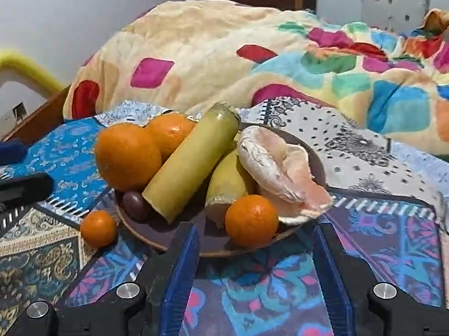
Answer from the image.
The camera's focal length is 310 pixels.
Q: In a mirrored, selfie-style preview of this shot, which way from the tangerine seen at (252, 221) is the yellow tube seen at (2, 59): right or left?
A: right
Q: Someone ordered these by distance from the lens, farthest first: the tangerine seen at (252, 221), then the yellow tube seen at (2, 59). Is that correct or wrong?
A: wrong
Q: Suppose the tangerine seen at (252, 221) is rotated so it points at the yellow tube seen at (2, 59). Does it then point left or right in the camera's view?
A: left
